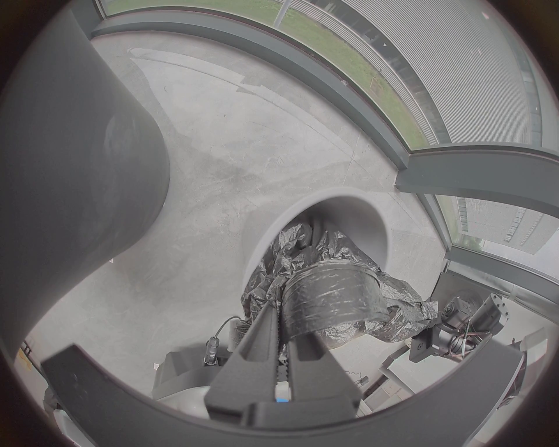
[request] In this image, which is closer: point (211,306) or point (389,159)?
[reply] Point (211,306)
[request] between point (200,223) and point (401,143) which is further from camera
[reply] Point (401,143)
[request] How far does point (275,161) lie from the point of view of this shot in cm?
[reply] 34.6 centimetres
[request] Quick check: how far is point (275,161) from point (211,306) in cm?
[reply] 41.8 centimetres
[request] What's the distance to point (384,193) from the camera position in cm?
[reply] 49.3 centimetres
